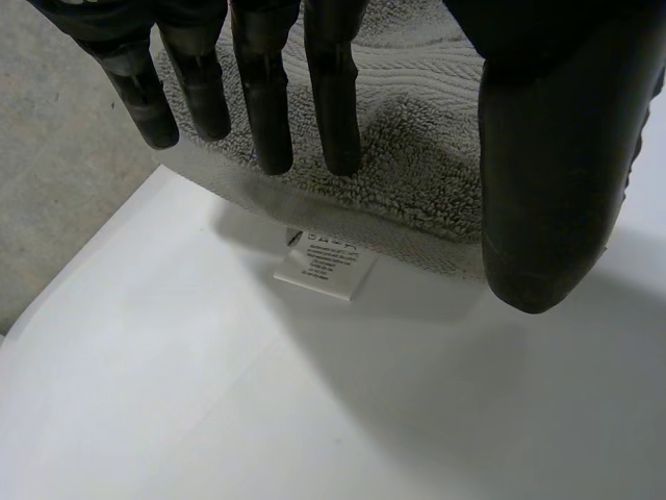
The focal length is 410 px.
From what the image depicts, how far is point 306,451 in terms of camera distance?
12.8 cm

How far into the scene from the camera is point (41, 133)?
0.548 m

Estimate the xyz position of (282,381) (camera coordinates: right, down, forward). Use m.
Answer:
(-0.019, 0.048, 0.154)

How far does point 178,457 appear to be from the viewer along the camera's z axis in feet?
0.525

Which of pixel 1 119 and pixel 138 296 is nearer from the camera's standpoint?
pixel 138 296

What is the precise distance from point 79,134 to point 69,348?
0.384 metres

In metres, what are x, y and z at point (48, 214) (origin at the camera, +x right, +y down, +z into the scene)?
(-0.409, -0.057, 0.580)

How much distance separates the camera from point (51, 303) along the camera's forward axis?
437mm

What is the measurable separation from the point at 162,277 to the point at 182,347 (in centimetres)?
8.8

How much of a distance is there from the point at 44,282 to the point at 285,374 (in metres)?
0.611

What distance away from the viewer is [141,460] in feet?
0.566

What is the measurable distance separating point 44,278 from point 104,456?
1.725ft

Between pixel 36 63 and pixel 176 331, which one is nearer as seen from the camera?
pixel 176 331

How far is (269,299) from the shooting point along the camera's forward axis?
0.620ft

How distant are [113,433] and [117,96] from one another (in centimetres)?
52.8

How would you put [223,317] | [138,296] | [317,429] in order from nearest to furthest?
[317,429], [223,317], [138,296]

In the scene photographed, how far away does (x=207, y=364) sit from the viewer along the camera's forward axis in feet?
0.610

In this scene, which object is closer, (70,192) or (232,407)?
(232,407)

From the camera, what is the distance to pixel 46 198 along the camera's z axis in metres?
0.573

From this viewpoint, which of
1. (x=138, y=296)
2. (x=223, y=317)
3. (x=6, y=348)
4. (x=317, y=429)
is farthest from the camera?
(x=6, y=348)

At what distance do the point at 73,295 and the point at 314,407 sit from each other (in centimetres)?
36.0

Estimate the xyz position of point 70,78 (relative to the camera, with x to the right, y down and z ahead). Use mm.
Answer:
(-354, -235, 544)

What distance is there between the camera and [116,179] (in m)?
0.607
